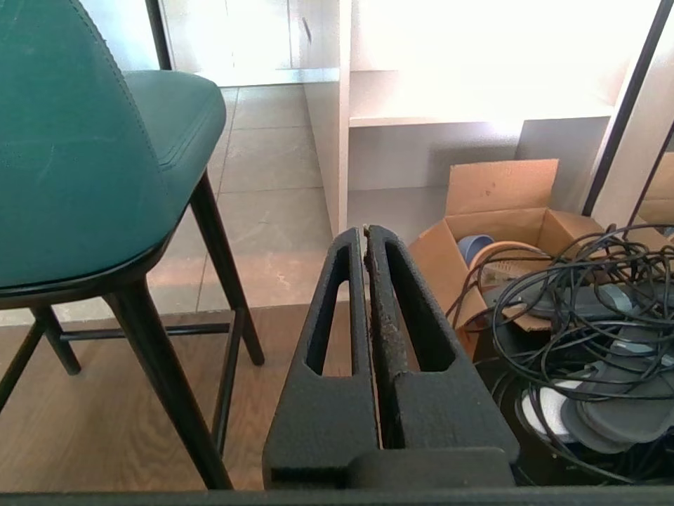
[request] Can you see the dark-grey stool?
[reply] no
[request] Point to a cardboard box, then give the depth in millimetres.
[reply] (507, 210), 1028mm
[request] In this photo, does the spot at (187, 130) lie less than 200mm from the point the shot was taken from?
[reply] no
